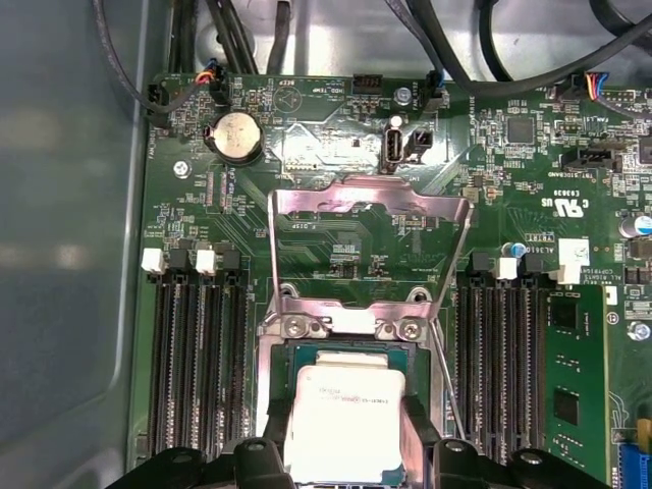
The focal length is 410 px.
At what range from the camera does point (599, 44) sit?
0.193 meters

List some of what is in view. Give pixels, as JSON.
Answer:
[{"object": "cover", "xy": [367, 197]}]

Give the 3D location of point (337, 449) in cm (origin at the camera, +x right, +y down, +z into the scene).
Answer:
(0.5, 7.6, 15.1)

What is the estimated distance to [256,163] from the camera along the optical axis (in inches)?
6.85

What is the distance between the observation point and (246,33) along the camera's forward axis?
0.650 ft

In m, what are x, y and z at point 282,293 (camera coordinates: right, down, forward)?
(-0.017, 0.019, 0.167)

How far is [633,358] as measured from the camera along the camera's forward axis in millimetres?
167

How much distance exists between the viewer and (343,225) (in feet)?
0.563

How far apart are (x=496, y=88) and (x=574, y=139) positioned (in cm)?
4.3

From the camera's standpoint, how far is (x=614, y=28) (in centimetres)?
17.0

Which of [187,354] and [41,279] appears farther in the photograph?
[187,354]

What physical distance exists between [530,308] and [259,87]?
0.485 feet

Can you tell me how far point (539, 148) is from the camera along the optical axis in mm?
175

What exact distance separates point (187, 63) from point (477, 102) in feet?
0.445

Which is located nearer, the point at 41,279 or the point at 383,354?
the point at 41,279

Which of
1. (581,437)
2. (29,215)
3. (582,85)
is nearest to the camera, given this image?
(29,215)

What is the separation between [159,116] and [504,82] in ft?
0.485

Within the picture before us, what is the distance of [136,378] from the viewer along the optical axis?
0.536 feet
